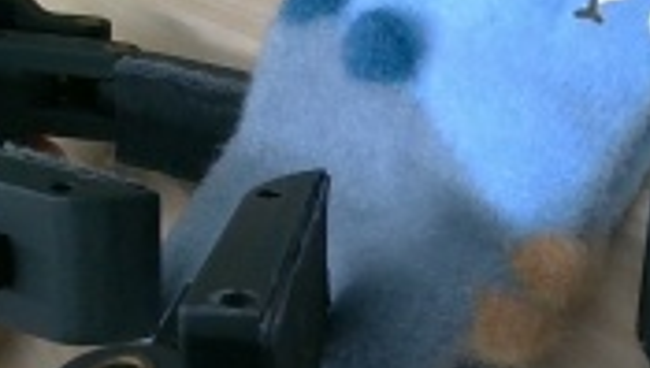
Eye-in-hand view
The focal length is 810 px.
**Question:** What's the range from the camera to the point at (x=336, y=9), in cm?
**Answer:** roughly 14.4 centimeters

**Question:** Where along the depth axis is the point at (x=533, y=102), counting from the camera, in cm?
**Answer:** roughly 11.8 centimeters

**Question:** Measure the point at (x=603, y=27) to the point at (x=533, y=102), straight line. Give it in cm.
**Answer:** roughly 1.5 centimeters

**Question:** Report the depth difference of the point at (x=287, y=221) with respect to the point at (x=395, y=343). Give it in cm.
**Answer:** roughly -3.0 centimeters

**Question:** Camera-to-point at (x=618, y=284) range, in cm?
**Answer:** roughly 11.3 centimeters

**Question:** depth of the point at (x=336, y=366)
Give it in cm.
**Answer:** roughly 12.3 centimeters

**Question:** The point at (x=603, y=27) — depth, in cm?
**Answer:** roughly 11.5 centimeters

